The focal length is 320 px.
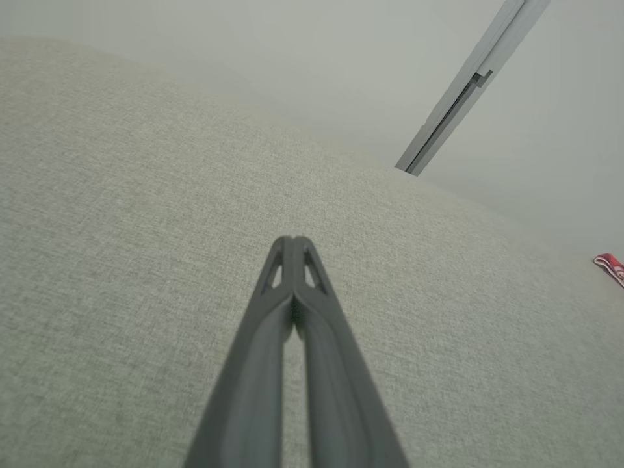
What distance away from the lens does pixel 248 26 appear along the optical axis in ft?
1.934

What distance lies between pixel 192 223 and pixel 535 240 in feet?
1.452

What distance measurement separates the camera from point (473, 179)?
2.462ft

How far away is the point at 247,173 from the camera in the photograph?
268 mm

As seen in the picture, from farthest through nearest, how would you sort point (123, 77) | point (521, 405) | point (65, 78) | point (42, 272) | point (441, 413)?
1. point (123, 77)
2. point (65, 78)
3. point (521, 405)
4. point (441, 413)
5. point (42, 272)

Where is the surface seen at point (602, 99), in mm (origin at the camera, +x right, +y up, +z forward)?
(570, 264, 612)

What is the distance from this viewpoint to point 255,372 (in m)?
0.061

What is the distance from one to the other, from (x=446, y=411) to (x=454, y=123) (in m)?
0.632

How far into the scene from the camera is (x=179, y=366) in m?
0.147

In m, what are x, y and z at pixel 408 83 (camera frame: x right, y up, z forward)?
(0.192, 0.300, 0.629)

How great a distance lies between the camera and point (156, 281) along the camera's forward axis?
17.0 cm

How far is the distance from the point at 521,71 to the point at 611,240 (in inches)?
21.09

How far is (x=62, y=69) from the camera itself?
0.292 m

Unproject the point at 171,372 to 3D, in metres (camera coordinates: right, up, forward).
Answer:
(-0.064, -0.063, 0.144)

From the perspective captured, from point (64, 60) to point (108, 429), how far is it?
36.6 centimetres

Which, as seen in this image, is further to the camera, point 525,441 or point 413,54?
point 413,54

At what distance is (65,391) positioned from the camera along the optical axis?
125 mm

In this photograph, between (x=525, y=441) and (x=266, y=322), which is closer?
(x=266, y=322)

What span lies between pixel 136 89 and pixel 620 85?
83.1 centimetres

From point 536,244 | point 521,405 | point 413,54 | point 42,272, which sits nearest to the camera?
point 42,272

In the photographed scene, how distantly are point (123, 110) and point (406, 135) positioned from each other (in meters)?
0.574

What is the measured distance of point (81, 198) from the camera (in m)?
0.186

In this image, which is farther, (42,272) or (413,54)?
(413,54)
